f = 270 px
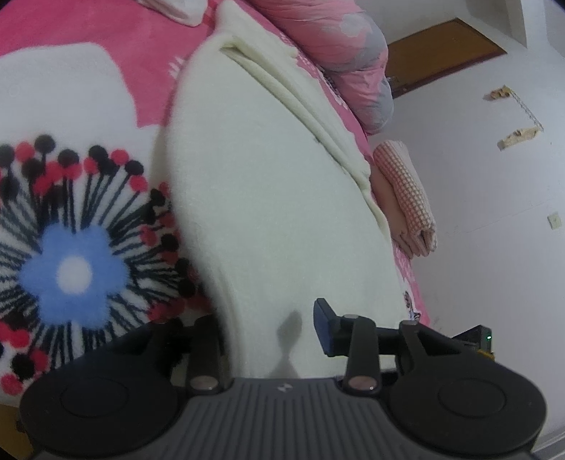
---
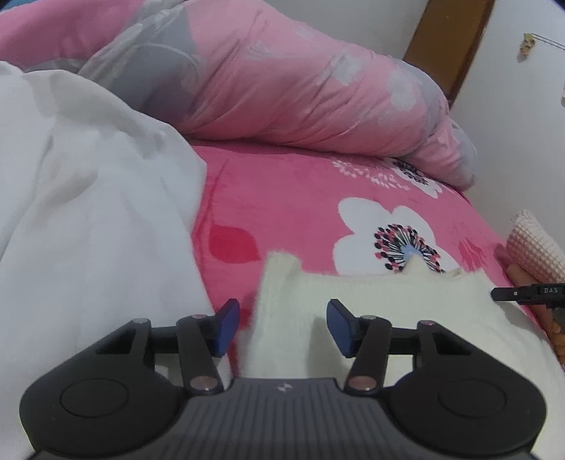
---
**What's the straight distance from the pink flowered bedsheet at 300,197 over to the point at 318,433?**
Roughly 303mm

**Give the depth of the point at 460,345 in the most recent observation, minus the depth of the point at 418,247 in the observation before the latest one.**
-623mm

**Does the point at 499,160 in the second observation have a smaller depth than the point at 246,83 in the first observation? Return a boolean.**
False

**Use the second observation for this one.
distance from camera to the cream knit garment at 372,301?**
Roughly 200mm

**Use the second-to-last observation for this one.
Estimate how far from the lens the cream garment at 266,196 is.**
Roughly 192mm

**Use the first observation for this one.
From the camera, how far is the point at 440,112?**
Roughly 1647mm

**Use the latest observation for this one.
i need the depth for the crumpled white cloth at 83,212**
Roughly 130mm

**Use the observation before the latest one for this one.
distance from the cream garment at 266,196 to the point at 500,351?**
Roughly 1551mm

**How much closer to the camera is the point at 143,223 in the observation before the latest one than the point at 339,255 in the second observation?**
159mm

